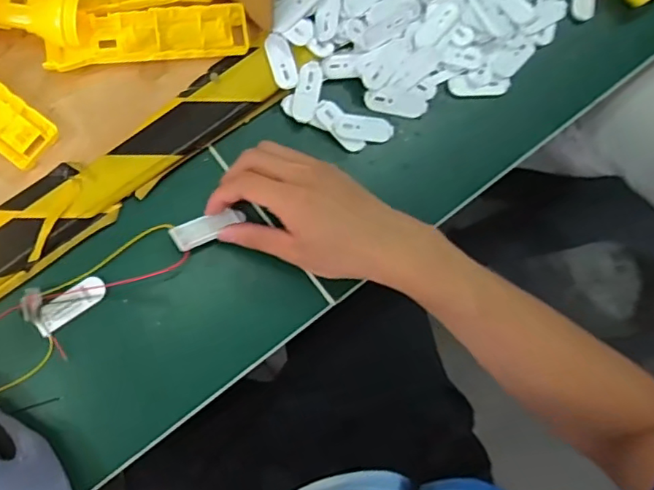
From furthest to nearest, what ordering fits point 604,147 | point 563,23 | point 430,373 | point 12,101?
point 604,147 → point 430,373 → point 563,23 → point 12,101

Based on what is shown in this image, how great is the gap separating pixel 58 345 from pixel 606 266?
123.4 centimetres

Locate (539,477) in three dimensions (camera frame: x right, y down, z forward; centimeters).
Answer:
(41.8, 48.5, 129.8)

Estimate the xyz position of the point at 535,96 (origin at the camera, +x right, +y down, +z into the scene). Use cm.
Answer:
(15.8, -12.1, 49.0)

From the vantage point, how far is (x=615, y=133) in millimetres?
661

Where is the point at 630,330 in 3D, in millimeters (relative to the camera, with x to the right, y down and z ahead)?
(649, 190, 1438)

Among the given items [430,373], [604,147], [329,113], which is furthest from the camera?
[604,147]

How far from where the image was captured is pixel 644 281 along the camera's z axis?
1306mm

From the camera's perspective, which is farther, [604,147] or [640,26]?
[604,147]

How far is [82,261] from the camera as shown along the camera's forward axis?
39.4 centimetres

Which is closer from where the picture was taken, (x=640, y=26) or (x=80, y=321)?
(x=80, y=321)

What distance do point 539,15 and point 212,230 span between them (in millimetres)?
335

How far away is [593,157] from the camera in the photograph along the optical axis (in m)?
0.724

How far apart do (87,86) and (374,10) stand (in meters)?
0.239

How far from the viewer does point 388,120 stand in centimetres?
46.8

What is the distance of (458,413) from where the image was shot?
61.8 centimetres

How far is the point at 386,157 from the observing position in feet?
1.539

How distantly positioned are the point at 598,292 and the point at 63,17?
4.250 ft

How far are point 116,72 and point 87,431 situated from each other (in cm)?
28.1

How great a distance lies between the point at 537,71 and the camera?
0.495 metres

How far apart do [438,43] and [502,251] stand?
0.847 meters

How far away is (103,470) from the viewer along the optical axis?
1.224ft

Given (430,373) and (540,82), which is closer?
(540,82)
